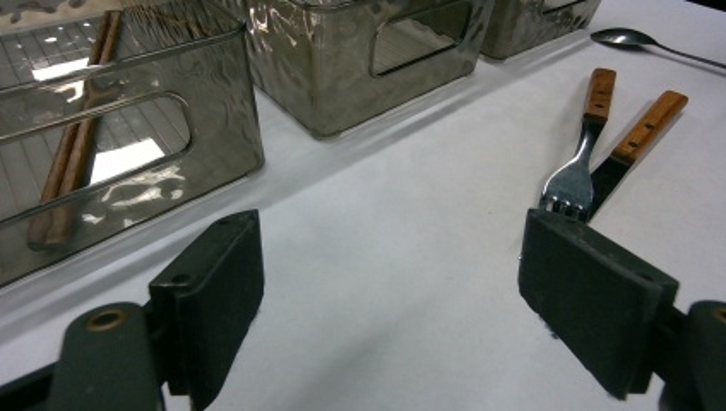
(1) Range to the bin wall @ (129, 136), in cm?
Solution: 21.5
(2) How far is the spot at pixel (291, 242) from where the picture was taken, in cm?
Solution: 17.4
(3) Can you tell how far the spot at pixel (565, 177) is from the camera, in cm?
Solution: 20.3
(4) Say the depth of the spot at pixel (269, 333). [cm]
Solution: 14.5
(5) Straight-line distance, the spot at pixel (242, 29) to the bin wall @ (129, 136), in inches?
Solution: 4.4
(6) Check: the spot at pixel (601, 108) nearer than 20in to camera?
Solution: Yep
